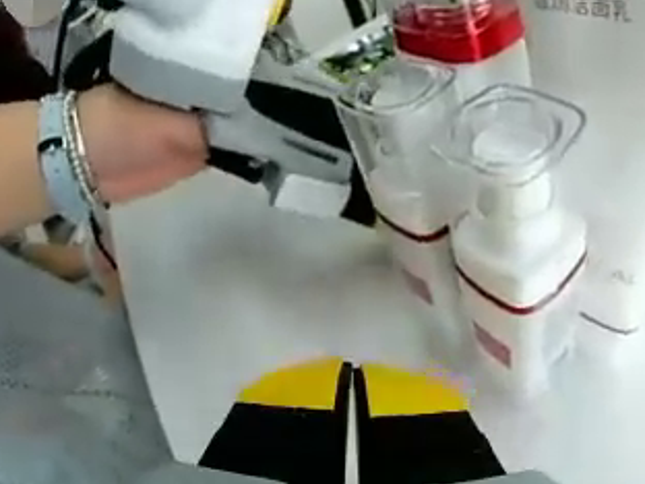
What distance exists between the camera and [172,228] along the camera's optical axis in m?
0.327

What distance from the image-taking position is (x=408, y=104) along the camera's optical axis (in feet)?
0.329

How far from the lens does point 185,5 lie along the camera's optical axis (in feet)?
0.455

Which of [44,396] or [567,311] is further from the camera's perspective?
[44,396]

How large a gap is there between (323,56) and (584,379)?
1.337 feet

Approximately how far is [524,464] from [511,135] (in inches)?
4.96

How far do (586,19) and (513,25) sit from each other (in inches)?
1.49

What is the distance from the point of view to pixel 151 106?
0.600 feet

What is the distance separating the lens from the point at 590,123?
0.082 metres

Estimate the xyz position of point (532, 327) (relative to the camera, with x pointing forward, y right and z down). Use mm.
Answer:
(100, 52, 23)

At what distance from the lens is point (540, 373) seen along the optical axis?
4.83 inches

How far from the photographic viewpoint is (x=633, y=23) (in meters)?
0.059

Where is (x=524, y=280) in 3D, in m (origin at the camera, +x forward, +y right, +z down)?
(0.089, 0.044, 0.010)

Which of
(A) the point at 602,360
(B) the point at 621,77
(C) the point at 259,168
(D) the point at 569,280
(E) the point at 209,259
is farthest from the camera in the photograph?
(E) the point at 209,259

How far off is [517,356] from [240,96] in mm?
141

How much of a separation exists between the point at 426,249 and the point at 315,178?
7.6 cm

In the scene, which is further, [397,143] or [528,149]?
[397,143]

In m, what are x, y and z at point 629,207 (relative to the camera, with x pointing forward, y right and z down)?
(0.087, 0.074, -0.005)

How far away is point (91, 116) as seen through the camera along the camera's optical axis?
0.183m

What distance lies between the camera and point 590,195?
0.094 meters

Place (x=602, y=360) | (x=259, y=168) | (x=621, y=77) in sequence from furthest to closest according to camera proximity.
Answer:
(x=259, y=168)
(x=602, y=360)
(x=621, y=77)

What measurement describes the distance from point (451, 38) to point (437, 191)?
4.2cm
